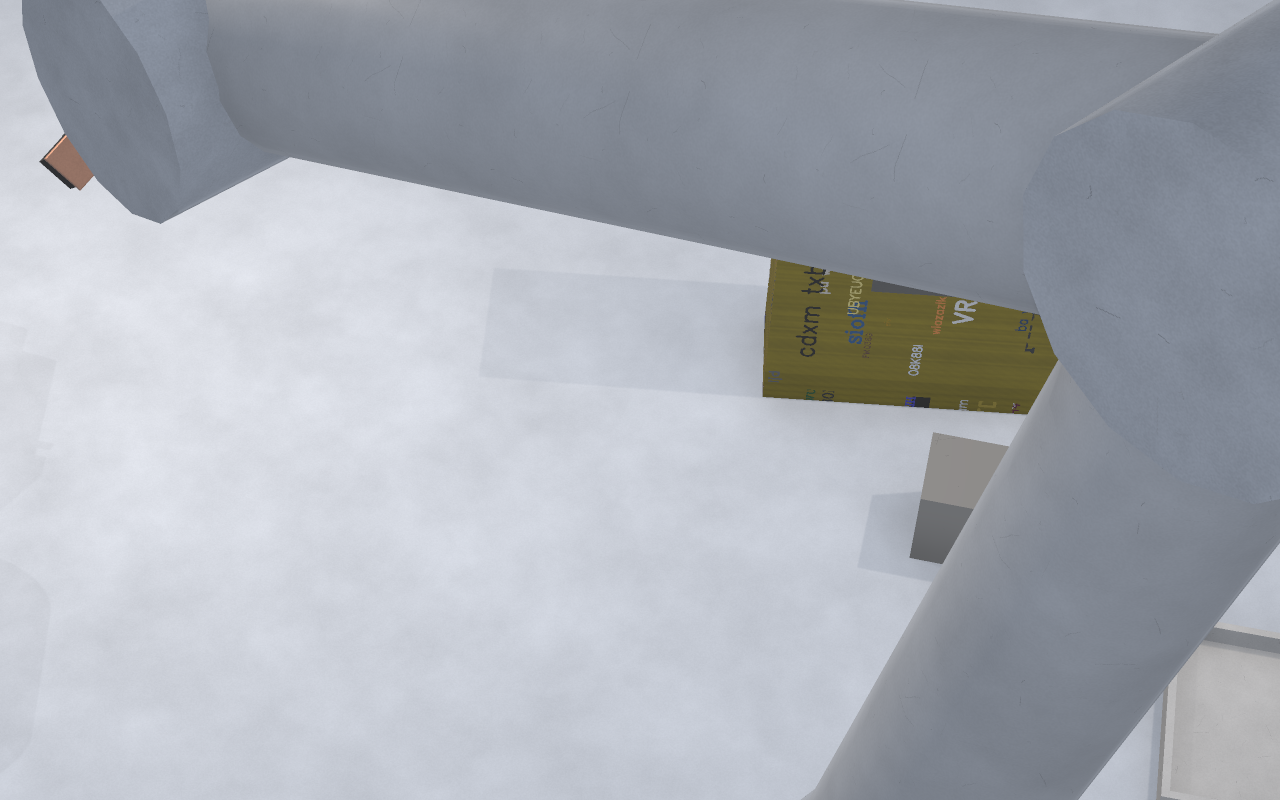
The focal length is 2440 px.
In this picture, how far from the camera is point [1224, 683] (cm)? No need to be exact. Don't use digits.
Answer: One hundred twenty-four centimetres
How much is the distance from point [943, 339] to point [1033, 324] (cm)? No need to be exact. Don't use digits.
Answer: Five centimetres
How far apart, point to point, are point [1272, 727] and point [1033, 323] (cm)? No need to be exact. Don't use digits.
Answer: Twenty-five centimetres
